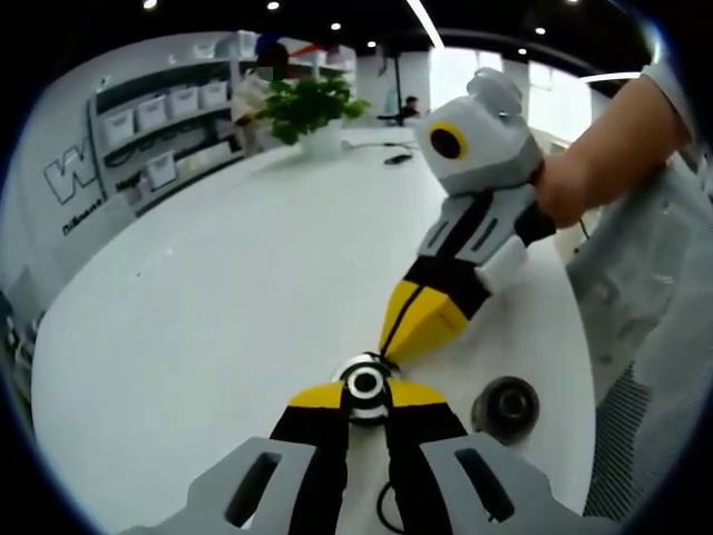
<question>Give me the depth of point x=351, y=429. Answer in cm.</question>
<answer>11.7 cm</answer>
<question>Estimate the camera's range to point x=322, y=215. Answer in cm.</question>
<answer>34.0 cm</answer>
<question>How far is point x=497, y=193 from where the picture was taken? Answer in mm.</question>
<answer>131 mm</answer>
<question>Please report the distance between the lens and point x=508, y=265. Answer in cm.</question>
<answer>10.7 cm</answer>
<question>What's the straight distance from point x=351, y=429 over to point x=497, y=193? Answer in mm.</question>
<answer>173 mm</answer>
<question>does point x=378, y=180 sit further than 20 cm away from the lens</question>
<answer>yes</answer>
